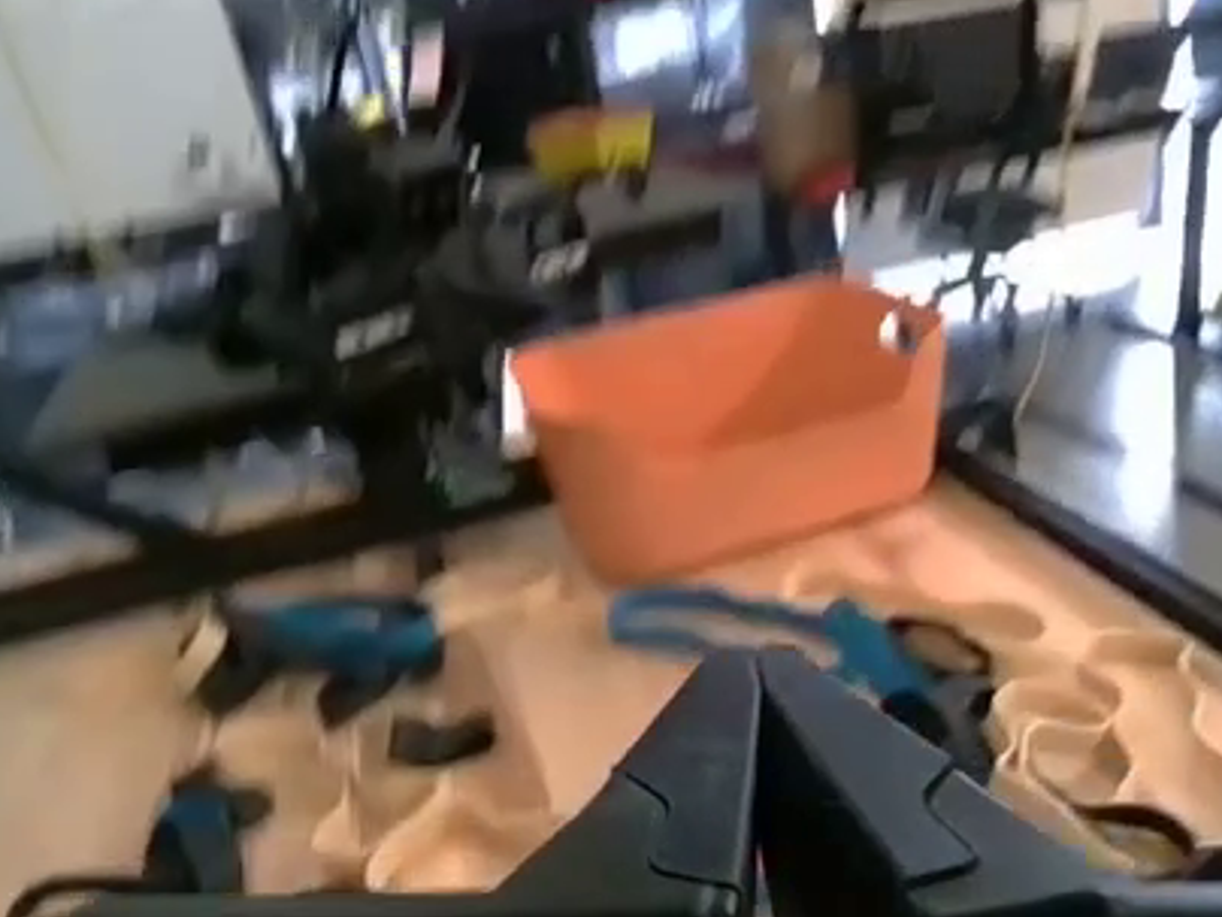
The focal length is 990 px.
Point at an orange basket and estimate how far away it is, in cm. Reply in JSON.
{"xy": [733, 416], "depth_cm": 76.6}
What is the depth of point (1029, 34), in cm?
228.4
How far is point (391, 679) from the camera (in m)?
0.547
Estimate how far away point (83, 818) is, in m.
0.488
